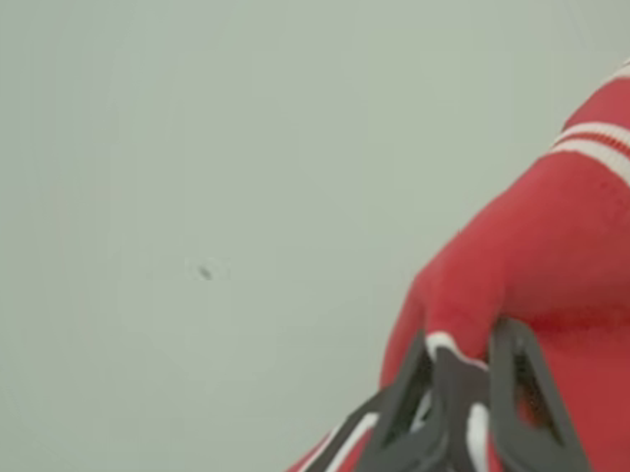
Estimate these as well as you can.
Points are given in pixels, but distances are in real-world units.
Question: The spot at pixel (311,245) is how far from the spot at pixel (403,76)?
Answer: 12.0 centimetres

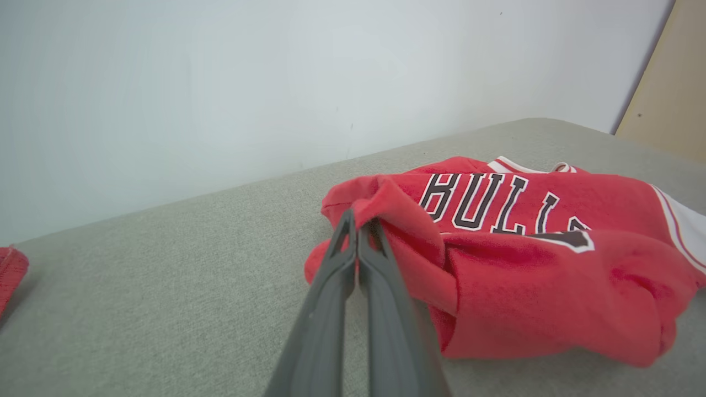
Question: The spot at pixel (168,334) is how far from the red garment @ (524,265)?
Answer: 21.0 centimetres

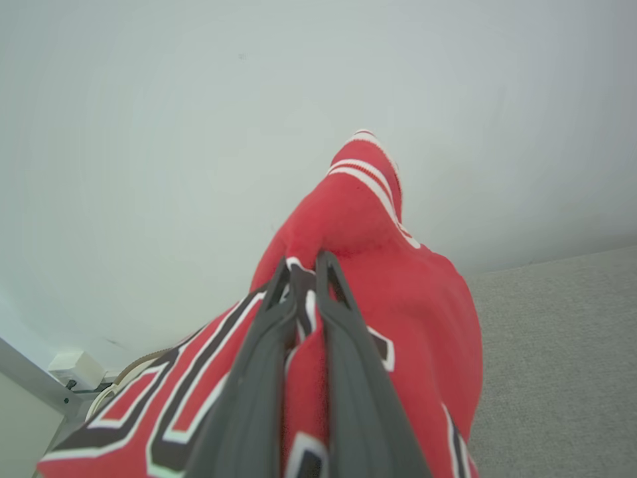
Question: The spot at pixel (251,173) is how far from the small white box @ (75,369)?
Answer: 52.9 centimetres

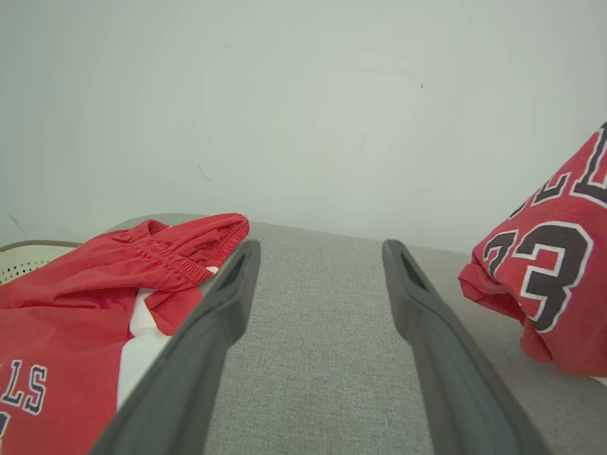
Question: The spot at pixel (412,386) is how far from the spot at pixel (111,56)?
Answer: 68.3 centimetres

